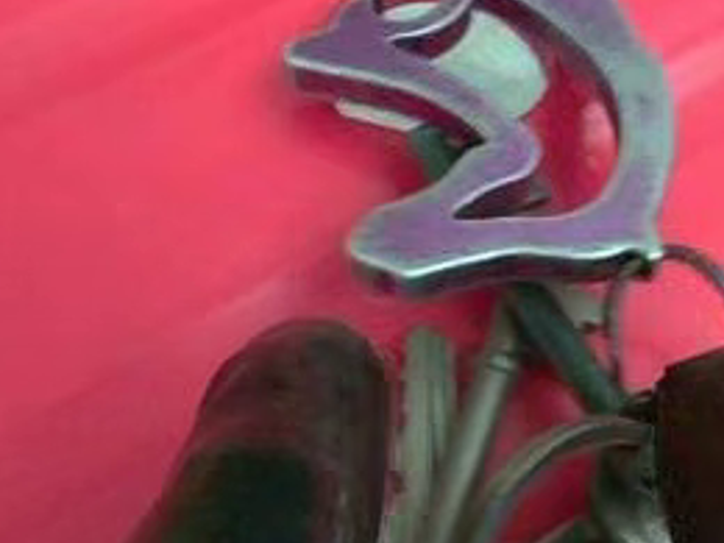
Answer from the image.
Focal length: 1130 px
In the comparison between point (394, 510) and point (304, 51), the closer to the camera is point (394, 510).
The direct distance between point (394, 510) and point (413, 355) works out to 1.7 centimetres.
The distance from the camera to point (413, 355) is 12.2 centimetres.
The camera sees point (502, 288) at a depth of 12.3 centimetres.
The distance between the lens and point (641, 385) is 12.5 centimetres.
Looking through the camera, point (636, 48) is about 13.4 centimetres away.
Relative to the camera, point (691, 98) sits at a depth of 14.1 centimetres.
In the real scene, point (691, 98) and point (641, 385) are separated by 4.0 centimetres, point to point.
